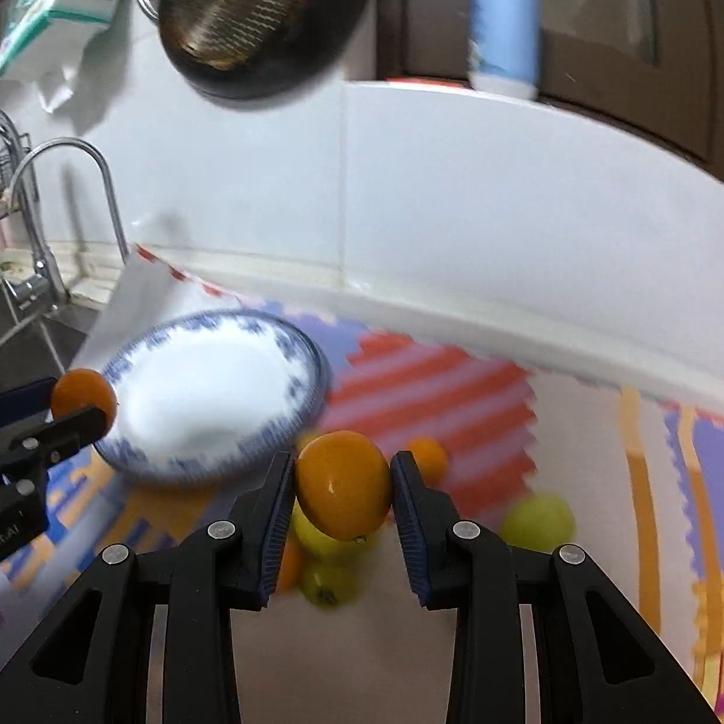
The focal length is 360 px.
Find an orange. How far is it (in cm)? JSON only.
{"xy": [342, 472], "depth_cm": 10.2}
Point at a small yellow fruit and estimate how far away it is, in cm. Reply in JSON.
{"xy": [329, 587], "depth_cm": 16.0}
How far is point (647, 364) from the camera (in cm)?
26.6
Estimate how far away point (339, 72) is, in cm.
23.4
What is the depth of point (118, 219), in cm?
30.7
